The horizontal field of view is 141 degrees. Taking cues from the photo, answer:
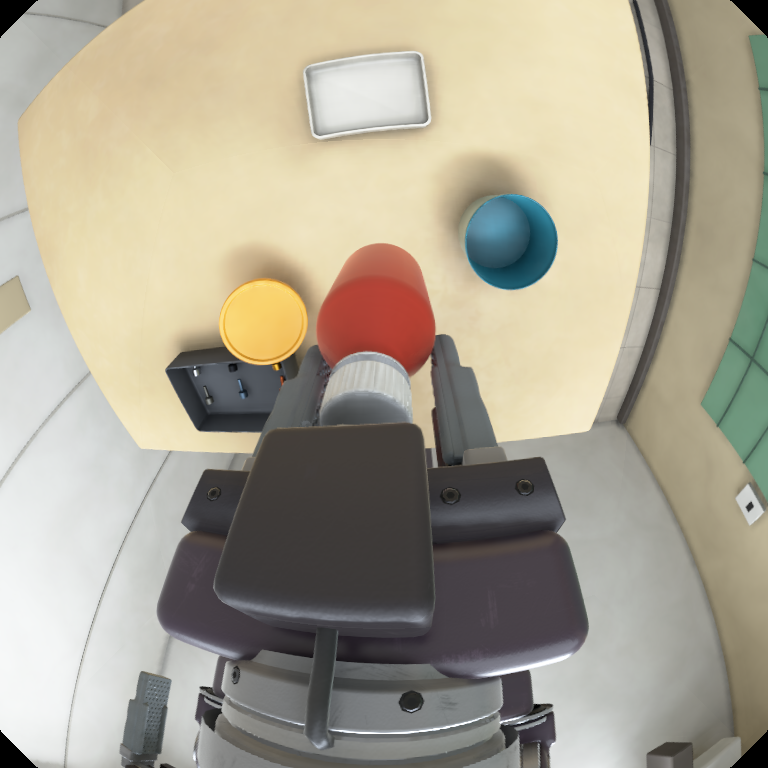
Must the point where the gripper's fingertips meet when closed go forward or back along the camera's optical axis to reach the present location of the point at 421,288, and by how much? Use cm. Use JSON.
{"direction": "back", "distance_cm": 2.3}

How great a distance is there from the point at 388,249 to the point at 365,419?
113mm

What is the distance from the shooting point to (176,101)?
200 mm

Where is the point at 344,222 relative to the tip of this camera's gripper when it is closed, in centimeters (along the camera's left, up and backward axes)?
(4.2, 16.7, -15.3)

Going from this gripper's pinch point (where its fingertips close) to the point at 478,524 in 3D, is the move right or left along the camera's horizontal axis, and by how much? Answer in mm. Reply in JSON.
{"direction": "right", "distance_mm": 21}

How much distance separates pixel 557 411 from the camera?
0.468m

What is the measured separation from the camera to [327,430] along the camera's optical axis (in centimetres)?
5.7

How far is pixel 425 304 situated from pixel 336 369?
0.162 ft

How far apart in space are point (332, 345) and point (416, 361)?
0.033m

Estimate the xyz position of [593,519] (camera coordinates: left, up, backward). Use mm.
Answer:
(-1004, -649, -1160)

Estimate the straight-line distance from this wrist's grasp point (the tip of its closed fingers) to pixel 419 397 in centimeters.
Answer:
30.5

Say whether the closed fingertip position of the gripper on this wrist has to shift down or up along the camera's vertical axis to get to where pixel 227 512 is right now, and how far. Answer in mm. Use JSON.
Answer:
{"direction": "down", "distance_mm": 43}

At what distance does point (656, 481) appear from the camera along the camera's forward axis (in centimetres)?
120.9

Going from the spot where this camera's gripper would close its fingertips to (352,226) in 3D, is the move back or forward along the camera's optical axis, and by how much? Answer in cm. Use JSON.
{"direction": "forward", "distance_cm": 15.6}

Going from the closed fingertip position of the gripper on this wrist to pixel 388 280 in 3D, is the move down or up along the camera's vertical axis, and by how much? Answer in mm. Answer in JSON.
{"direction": "up", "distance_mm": 30}

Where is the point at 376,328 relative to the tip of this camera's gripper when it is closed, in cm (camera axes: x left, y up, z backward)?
(0.1, 0.9, 4.9)

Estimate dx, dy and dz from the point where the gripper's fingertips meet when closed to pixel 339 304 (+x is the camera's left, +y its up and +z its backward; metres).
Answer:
(0.016, 0.020, 0.040)

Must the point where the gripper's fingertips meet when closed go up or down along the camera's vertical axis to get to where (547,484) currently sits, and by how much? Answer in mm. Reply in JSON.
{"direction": "down", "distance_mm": 35}

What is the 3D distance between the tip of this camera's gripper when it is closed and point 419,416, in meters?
0.332

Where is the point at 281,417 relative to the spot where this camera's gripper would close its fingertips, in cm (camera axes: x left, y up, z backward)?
(3.6, -2.3, 4.9)
